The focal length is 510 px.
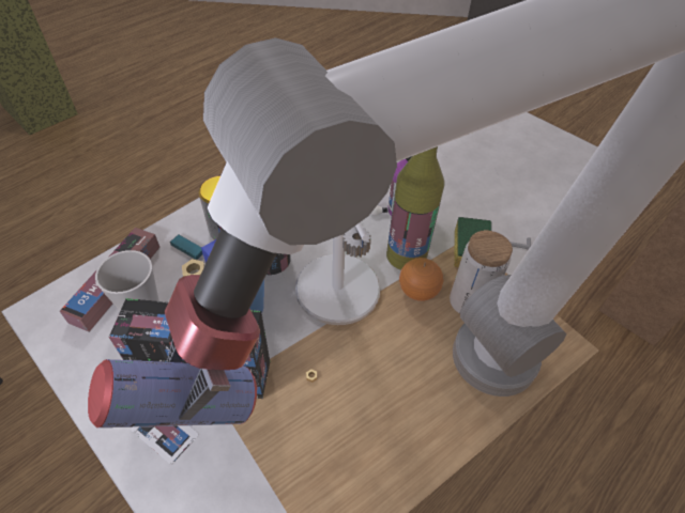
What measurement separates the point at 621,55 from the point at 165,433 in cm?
70.6

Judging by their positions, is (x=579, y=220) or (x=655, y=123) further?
(x=579, y=220)

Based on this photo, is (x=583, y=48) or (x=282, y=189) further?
(x=583, y=48)

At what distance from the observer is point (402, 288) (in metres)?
0.87

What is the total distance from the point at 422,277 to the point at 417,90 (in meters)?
0.54

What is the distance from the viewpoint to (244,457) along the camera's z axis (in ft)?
2.35

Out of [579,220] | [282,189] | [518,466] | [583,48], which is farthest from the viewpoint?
[518,466]

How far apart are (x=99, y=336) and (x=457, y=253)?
62.8cm

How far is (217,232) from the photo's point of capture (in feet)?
3.09

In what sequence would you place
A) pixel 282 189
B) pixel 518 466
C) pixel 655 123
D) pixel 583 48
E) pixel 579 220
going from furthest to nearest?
pixel 518 466
pixel 579 220
pixel 655 123
pixel 583 48
pixel 282 189

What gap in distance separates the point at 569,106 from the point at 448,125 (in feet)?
8.55

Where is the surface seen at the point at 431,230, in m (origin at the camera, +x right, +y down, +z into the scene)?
(0.151, -0.044, 0.870)

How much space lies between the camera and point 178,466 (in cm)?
70.5

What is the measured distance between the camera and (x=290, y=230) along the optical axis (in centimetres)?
34.0

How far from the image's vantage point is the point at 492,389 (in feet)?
2.52

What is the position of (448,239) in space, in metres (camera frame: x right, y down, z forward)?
(0.204, -0.032, 0.987)

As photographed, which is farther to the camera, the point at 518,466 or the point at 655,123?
the point at 518,466

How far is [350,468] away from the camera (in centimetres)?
71.0

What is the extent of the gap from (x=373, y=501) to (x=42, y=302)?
2.101 feet

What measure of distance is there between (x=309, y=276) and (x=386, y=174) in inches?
22.49

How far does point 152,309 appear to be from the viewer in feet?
2.28

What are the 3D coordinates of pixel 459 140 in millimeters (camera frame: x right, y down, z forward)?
(270, -267, 1185)

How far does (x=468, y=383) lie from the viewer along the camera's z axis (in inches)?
31.39
